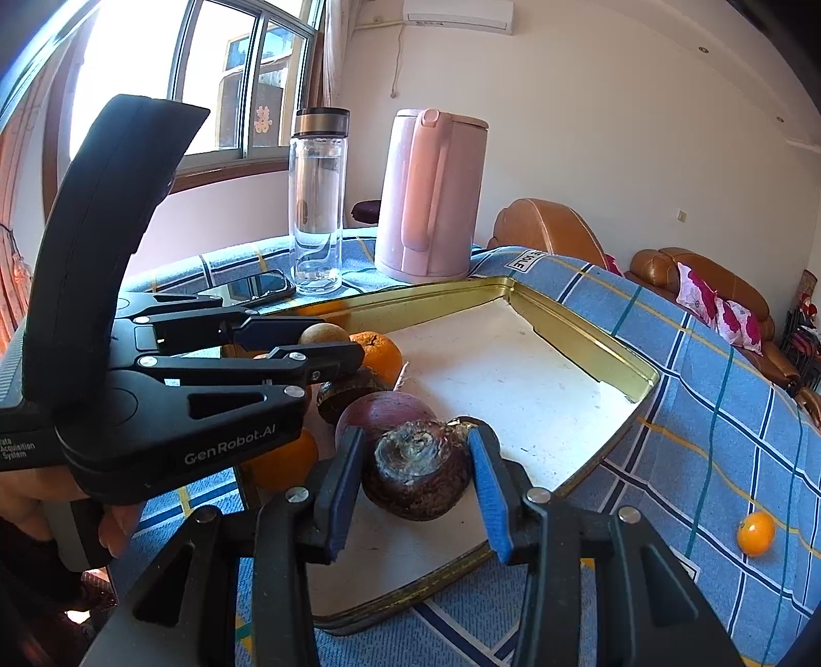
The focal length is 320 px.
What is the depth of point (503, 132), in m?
1.855
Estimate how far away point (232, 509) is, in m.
0.135
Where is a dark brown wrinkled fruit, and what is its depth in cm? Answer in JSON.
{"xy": [417, 473], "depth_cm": 10.3}
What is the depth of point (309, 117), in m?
0.246
